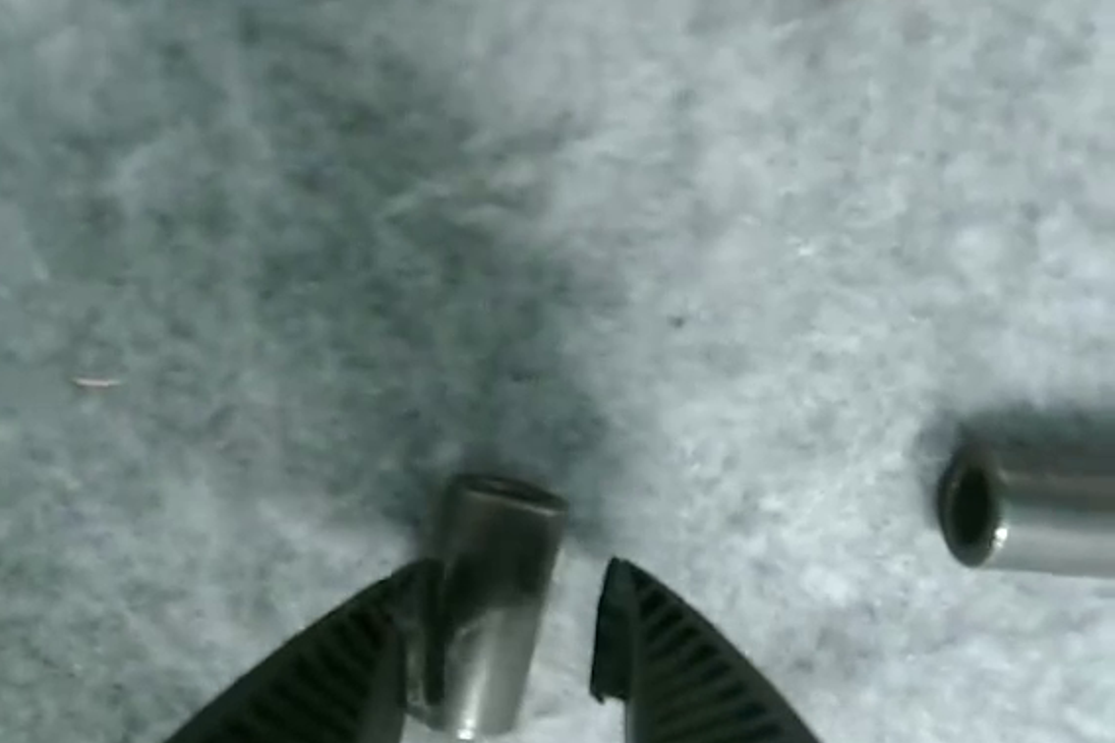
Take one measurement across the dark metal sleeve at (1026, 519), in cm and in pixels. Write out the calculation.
True size ≈ 1.7 cm
Endpoints: (1023, 568), (1032, 449)
Apparent size = sqrt((1032 - 1023)^2 + (568 - 449)^2) = 119 px
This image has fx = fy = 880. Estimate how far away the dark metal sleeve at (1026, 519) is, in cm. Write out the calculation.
Distance from the camera = focal length * true size / apparent size = 880 * 1.7 / 119 = 12.6 cm
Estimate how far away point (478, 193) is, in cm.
12.8
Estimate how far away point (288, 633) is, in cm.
13.5
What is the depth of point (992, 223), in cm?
13.1
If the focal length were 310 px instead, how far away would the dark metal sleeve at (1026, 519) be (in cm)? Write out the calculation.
Distance from the camera = focal length * true size / apparent size = 310 * 1.7 / 119 = 4.4 cm
